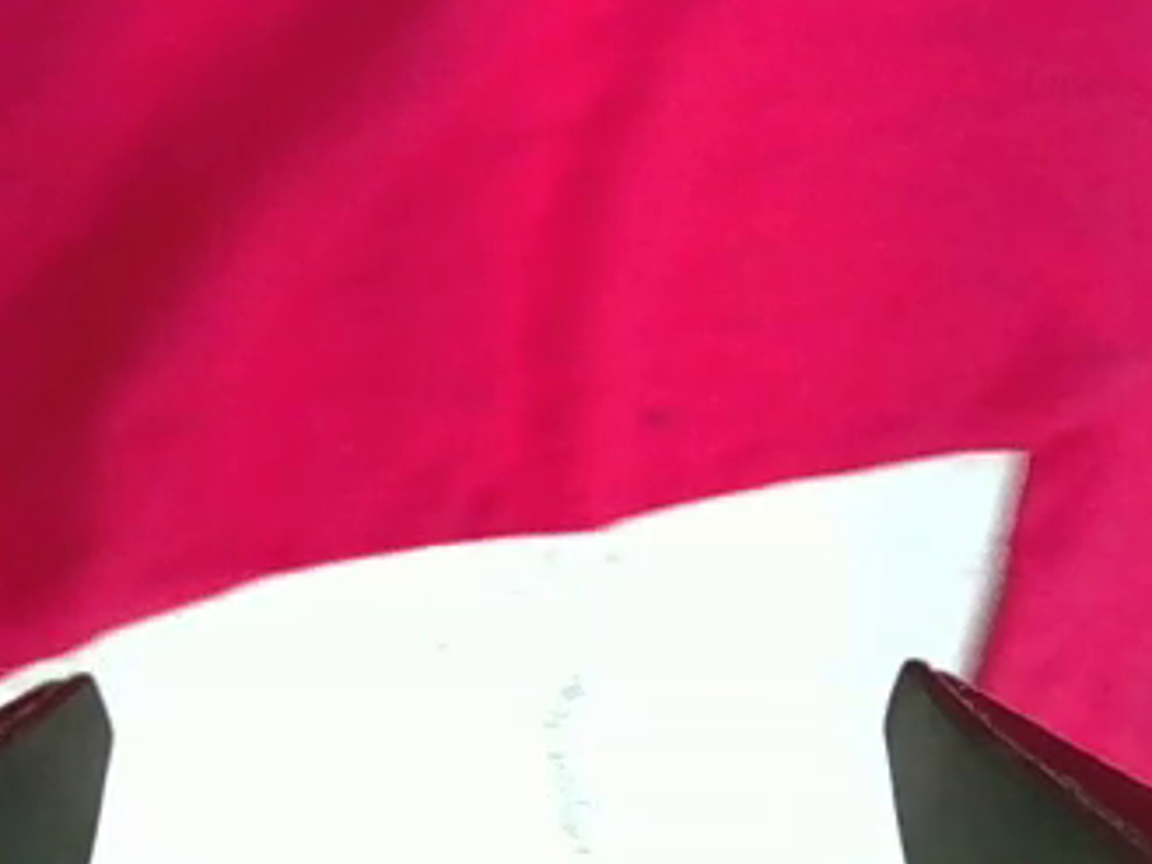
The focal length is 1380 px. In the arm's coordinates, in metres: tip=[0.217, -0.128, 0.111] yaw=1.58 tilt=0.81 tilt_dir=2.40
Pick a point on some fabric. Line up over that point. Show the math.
Fabric: at (29, 166)
Spot straight below the gripper: (151, 491)
Error right in the picture ≈ -0.014 m
Error up in the picture ≈ 0.052 m
Picture right, in the arm's axes = (cos(yaw), sin(yaw)) = (cos(1.58), sin(1.58)) = (-0.009, 1.000)
Picture up, in the arm's axes = (-sin(yaw), cos(yaw)) = (-1.000, -0.009)
Move = error right × picture right + error up × picture up = -0.014 × (-0.009, 1.000) + 0.052 × (-1.000, -0.009) = (-0.052, -0.014) m
Target = tip + move = (0.217, -0.128) + (-0.052, -0.014) = (0.165, -0.142) m
Distance to move = √((-0.052)² + (-0.014)²) = 0.054 m
Lined up before the move (within 0.02 m)? 0.054 ≥ 0.02, so no
